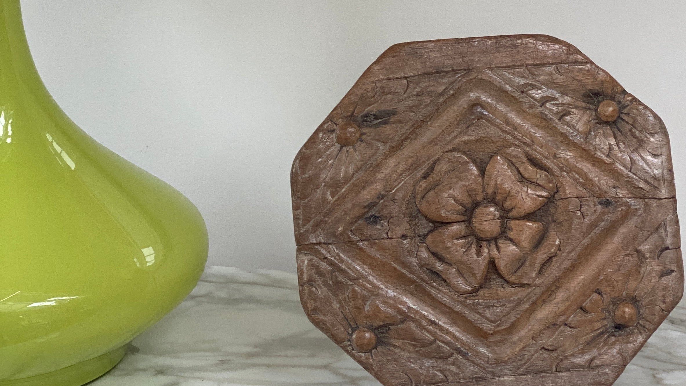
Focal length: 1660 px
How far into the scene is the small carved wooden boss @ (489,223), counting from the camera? 90.6cm.
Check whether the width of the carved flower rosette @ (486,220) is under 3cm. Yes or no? no
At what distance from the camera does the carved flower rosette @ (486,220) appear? Estimated at 90.6cm.
